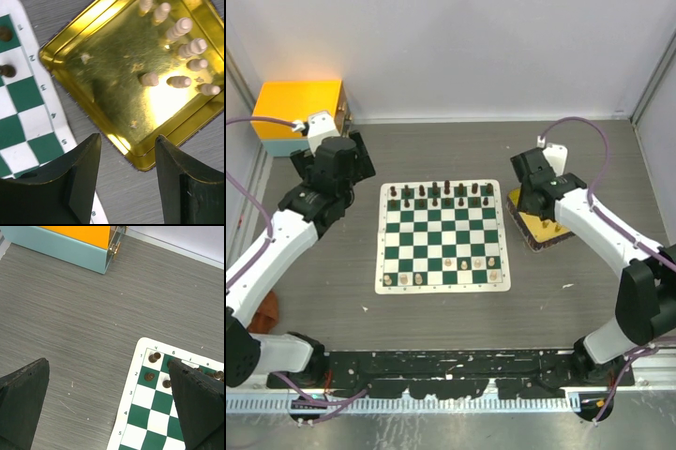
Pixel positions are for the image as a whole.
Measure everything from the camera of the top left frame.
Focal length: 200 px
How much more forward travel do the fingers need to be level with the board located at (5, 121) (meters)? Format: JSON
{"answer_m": 0.073}
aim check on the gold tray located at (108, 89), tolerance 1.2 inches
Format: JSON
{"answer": false}
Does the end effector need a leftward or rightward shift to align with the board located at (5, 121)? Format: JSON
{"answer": "left"}
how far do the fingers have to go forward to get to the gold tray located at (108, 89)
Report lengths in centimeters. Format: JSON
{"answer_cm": 10.6}
